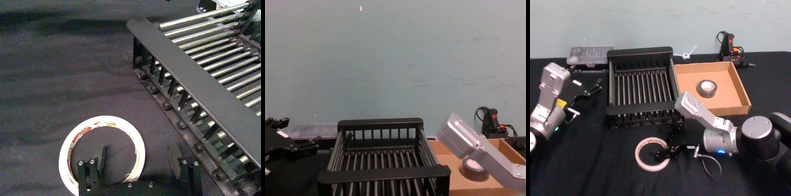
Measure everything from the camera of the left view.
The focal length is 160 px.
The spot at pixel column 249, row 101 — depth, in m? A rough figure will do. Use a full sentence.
From where the picture was taken, the spot at pixel column 249, row 101 is about 0.22 m away.
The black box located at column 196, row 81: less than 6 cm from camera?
No
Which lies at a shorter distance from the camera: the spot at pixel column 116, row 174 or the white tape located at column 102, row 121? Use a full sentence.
The nearer to the camera, of the spot at pixel column 116, row 174 and the white tape located at column 102, row 121, is the spot at pixel column 116, row 174.
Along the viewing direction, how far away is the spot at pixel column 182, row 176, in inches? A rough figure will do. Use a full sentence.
The estimated depth of the spot at pixel column 182, row 176 from the camera is 6 in.
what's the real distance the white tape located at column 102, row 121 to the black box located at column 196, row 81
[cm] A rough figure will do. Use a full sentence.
Going straight from the white tape located at column 102, row 121 to the black box located at column 196, row 81 covers 12 cm.
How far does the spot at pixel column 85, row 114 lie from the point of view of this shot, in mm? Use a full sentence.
The camera sees the spot at pixel column 85, row 114 at a depth of 218 mm.
